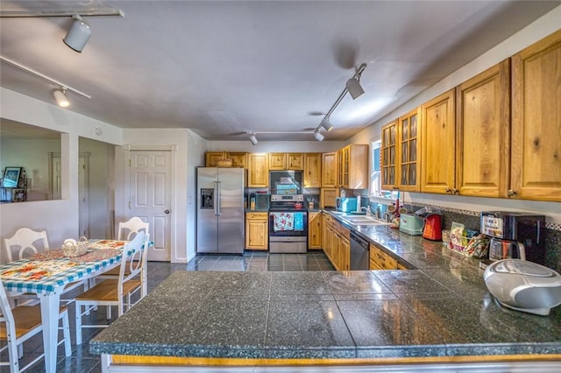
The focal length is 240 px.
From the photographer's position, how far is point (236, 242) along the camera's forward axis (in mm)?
4809

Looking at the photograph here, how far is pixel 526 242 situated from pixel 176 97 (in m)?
3.23

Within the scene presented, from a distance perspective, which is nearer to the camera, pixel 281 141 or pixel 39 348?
pixel 39 348

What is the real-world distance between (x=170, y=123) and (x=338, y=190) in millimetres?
3527

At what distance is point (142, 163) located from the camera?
171 inches

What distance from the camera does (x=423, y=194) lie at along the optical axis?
2.70 meters

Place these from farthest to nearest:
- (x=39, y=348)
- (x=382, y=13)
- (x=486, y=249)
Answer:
(x=39, y=348), (x=486, y=249), (x=382, y=13)

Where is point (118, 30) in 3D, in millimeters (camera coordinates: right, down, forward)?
(-1038, -1004, 1535)

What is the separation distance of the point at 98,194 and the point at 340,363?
230 inches

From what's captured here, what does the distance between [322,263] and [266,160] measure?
2.47 metres

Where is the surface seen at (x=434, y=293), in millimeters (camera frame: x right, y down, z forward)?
(748, 522, 1163)

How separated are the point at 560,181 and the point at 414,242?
1261 mm

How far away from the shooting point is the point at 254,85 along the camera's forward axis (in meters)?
2.38

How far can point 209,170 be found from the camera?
477 cm

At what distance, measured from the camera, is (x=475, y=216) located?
6.36ft

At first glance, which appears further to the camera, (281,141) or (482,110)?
(281,141)

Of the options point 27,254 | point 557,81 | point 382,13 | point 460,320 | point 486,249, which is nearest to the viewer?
point 460,320

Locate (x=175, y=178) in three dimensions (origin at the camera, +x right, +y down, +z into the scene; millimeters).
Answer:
(-1878, -149, 4289)

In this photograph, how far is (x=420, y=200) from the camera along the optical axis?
2.75 m

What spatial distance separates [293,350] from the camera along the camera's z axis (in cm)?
79

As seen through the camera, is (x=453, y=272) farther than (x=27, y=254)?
No

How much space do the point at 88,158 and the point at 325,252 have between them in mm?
5309

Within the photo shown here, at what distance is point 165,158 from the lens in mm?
4316
